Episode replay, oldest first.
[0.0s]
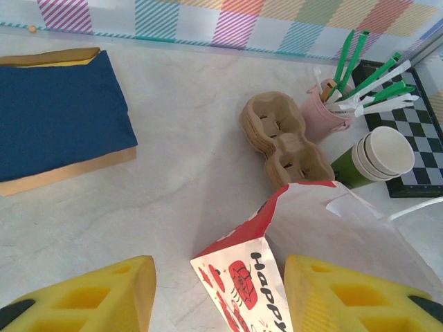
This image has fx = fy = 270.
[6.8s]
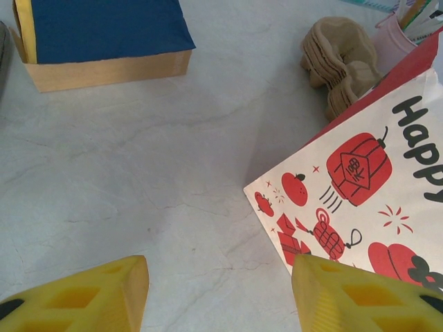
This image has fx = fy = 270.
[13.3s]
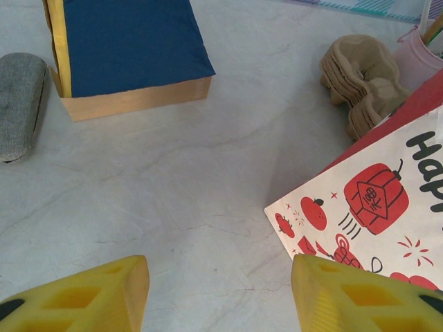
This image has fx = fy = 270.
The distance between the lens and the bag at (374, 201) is 20.4 cm.
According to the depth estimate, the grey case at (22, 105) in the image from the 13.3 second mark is 34.5 cm from the camera.
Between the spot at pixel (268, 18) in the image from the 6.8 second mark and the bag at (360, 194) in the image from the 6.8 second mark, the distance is 44.4 cm.
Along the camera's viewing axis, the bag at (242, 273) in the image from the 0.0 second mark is 25.2 cm out.
